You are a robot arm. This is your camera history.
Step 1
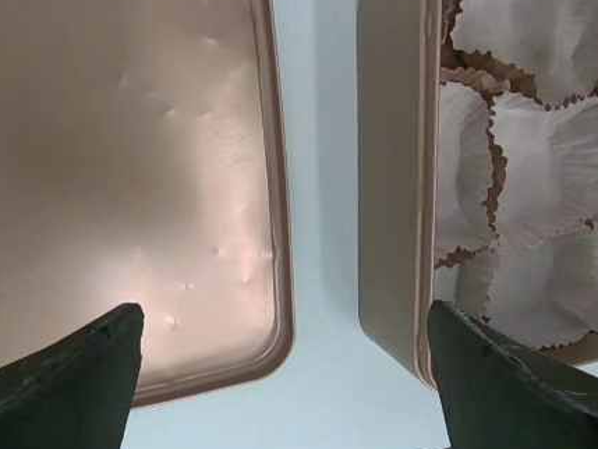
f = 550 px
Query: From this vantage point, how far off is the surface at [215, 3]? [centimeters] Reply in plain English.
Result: The depth of the surface at [215, 3] is 22.1 centimetres.
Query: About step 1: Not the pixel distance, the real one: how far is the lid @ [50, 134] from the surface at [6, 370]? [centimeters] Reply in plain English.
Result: The lid @ [50, 134] and the surface at [6, 370] are 13.6 centimetres apart.
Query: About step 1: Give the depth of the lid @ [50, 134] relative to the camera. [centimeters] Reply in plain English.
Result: Looking through the camera, the lid @ [50, 134] is about 20.9 centimetres away.
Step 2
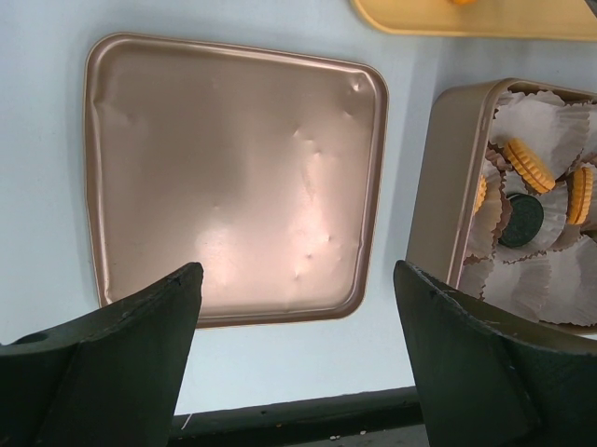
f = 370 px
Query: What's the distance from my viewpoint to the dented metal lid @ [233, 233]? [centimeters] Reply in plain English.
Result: The camera is separated from the dented metal lid @ [233, 233] by 25.2 centimetres.
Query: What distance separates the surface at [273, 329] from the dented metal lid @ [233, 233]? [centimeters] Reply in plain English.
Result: The estimated distance from the dented metal lid @ [233, 233] to the surface at [273, 329] is 8.4 centimetres.
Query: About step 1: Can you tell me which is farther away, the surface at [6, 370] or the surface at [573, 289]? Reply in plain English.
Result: Depth comparison of the surface at [6, 370] and the surface at [573, 289]: the farther is the surface at [573, 289].
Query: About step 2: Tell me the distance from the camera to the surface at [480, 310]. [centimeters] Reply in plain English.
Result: The depth of the surface at [480, 310] is 9.2 centimetres.
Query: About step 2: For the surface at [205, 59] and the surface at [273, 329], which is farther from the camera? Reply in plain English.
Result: From the camera's viewpoint, the farther of the surface at [205, 59] and the surface at [273, 329] is the surface at [273, 329].
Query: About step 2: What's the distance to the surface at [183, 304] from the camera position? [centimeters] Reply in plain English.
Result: The surface at [183, 304] sits 12.4 centimetres from the camera.
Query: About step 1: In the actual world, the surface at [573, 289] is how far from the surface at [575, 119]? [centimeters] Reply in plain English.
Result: The actual distance between the surface at [573, 289] and the surface at [575, 119] is close to 9.0 centimetres.
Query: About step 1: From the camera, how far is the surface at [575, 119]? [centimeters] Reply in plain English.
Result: The z-distance from the camera to the surface at [575, 119] is 27.7 centimetres.
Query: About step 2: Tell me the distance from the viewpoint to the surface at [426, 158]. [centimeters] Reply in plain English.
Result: The surface at [426, 158] sits 27.5 centimetres from the camera.
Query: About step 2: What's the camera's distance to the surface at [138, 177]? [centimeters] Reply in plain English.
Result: The distance from the camera to the surface at [138, 177] comes out to 22.6 centimetres.
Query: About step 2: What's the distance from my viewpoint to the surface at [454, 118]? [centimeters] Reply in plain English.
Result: The photo places the surface at [454, 118] at a depth of 24.9 centimetres.
